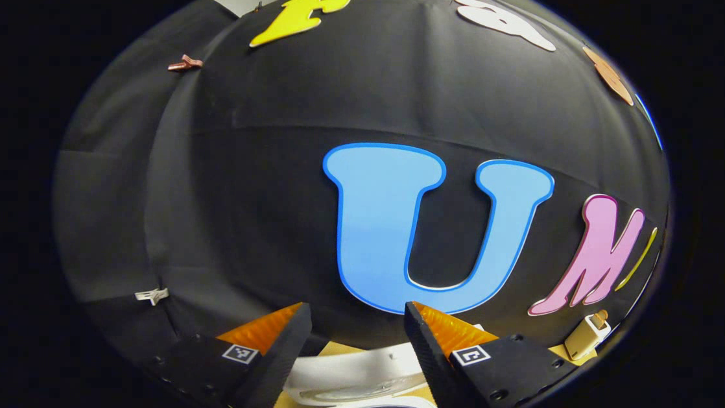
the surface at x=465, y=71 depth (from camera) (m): 0.212
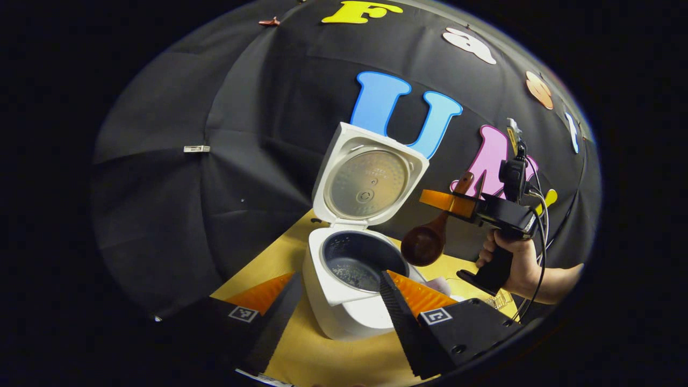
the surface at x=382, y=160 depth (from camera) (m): 0.336
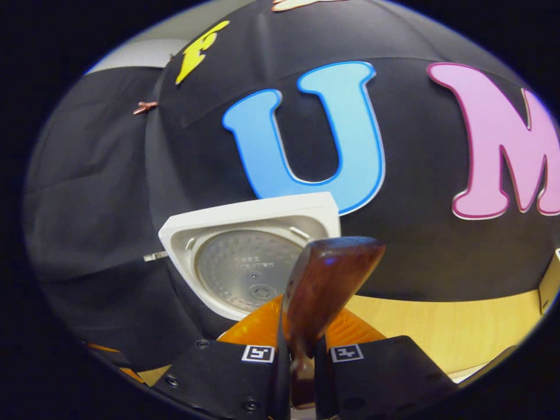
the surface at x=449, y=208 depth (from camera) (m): 0.208
